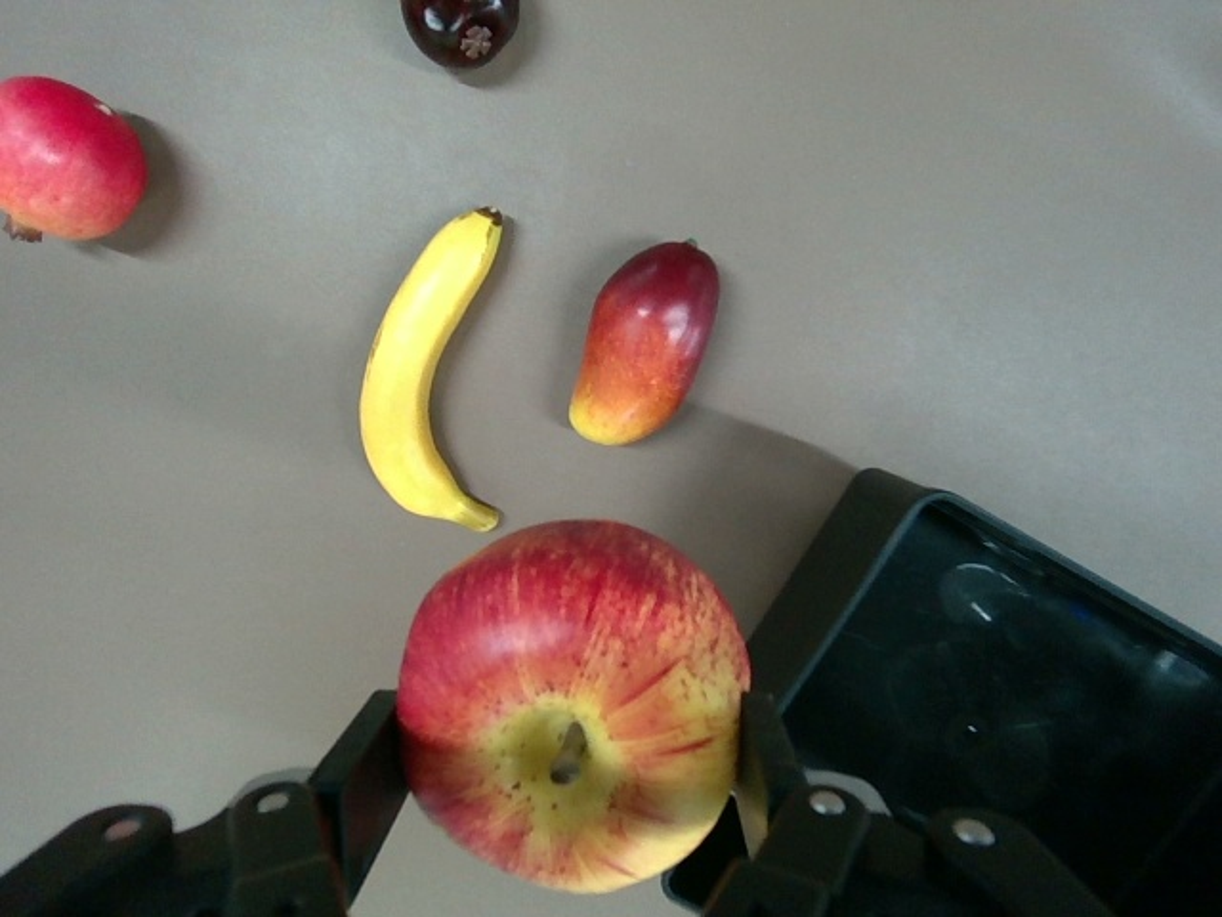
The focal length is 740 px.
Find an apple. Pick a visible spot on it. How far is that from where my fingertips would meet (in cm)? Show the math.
Where the fingertips would meet: pixel (570, 746), depth ~ 16.4 cm
Apple: pixel (573, 700), depth ~ 12.9 cm
Forward = object depth - fingertip depth = 12.9 - 16.4 = -3.5 cm
Right of the fingertips ~ 0.3 cm
Down from the fingertips ~ -2.1 cm
Straight-line distance = sqrt(forward**2 + right**2 + down**2) = sqrt((-3.5)**2 + 0.3**2 + (-2.1)**2) = 4.1 cm
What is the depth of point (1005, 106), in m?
0.42
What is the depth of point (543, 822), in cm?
13.5
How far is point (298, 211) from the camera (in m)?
0.44
